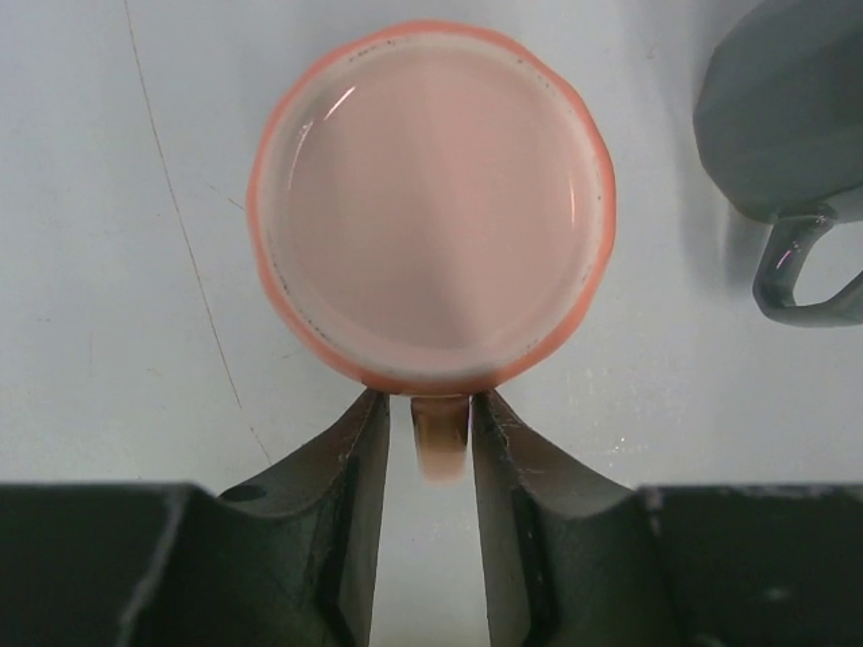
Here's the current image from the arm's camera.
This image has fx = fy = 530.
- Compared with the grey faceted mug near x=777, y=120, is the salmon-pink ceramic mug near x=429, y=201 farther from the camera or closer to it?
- closer
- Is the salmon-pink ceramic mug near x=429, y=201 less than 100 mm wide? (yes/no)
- yes
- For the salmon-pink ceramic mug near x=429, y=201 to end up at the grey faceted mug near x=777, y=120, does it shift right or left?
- right
